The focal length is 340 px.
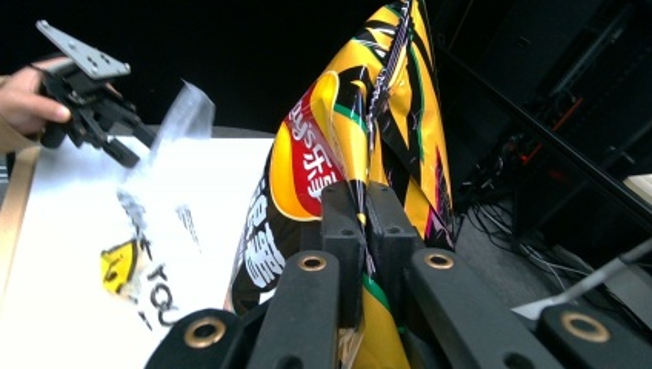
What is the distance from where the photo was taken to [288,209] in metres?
0.130

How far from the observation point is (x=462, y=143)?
5.278 feet

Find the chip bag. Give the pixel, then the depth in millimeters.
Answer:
[369,129], 103 millimeters

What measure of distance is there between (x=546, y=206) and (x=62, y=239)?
1.734 meters

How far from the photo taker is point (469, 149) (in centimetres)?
159.6

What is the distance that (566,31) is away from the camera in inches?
45.46

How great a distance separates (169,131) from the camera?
46.0 centimetres

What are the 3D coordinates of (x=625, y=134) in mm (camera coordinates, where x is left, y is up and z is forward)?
(-1103, 183, 1221)

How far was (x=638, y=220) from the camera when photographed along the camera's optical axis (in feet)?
2.720

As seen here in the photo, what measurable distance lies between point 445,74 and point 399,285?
5.014 feet

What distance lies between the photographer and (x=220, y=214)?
504 millimetres

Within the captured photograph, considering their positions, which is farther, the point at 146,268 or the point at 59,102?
the point at 59,102

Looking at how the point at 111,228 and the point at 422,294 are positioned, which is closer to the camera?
the point at 422,294

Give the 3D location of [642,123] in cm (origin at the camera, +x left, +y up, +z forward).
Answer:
(-113.2, 21.6, 118.8)

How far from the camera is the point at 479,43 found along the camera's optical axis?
51.76 inches

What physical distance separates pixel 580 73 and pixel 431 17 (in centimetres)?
90.0

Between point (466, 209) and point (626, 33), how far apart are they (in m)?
1.044

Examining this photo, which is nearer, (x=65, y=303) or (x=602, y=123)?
(x=65, y=303)
